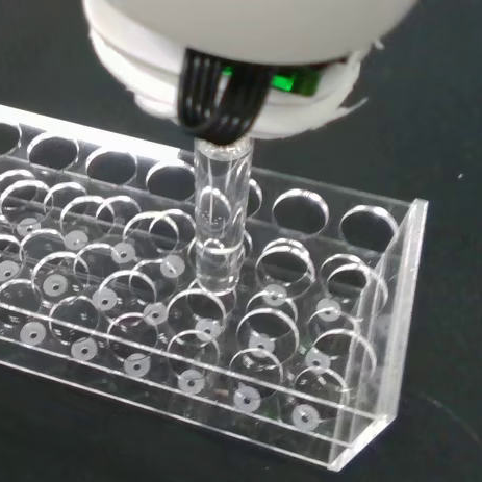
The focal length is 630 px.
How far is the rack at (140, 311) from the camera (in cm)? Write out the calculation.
Real size ≈ 10.5 cm
Edges: (66, 382), (142, 141)
Size in the image = sqrt((142 - 66)^2 + (382 - 141)^2) = 253 px
Depth = focal length * real size / size in the image = 630 * 10.5 / 253 = 26.1 cm
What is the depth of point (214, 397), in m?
0.261
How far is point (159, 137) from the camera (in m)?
0.333
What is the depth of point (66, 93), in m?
0.350
